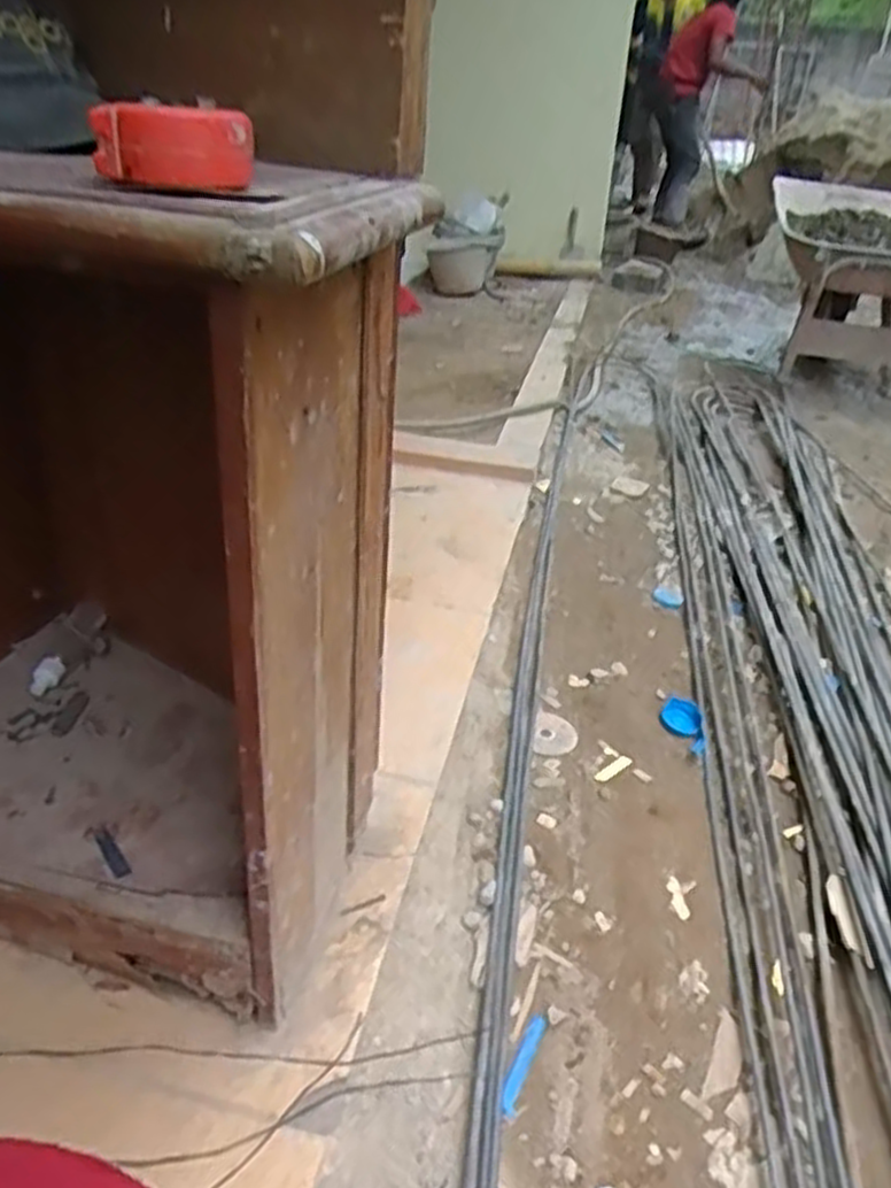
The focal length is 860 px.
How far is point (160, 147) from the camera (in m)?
0.41
